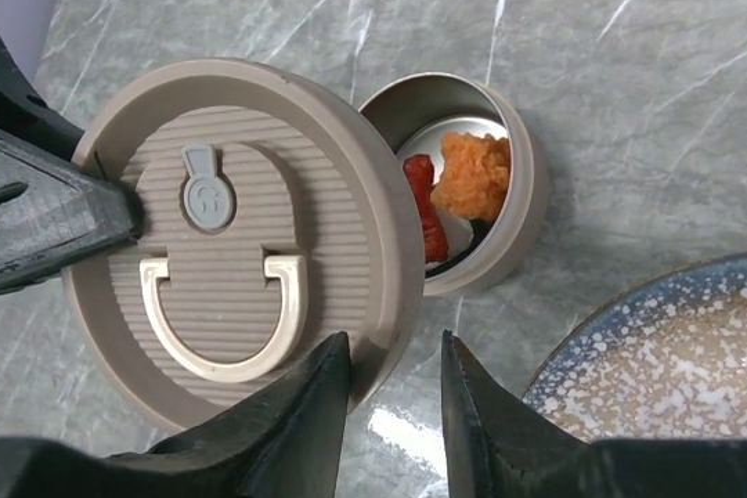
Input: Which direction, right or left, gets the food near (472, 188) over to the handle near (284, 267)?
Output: Left.
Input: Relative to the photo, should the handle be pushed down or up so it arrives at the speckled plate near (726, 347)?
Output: Down.
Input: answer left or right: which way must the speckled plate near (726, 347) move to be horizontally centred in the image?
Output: Left.
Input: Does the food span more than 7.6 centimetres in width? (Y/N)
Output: N.
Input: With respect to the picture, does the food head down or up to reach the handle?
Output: Down.
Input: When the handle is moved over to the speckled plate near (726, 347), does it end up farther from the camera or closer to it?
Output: Farther.
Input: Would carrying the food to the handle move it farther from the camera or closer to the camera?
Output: Closer.
